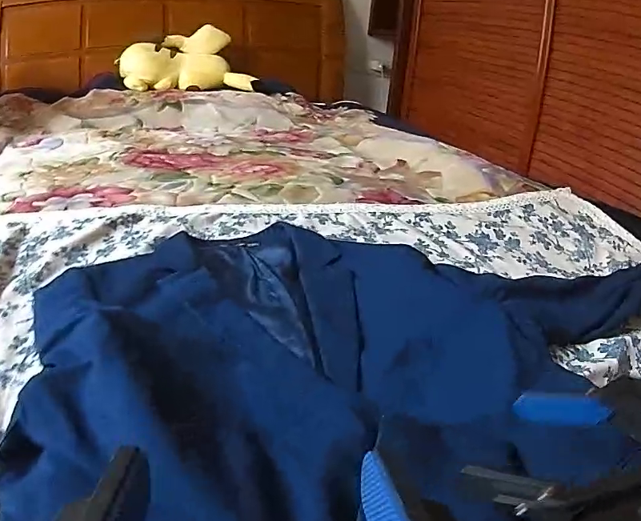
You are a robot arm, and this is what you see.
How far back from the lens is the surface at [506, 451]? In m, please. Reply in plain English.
0.306 metres from the camera.
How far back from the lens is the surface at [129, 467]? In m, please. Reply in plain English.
0.092 metres from the camera.
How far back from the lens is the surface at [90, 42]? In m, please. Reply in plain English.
1.554 metres from the camera.
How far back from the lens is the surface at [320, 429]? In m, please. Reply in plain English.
0.313 metres from the camera.
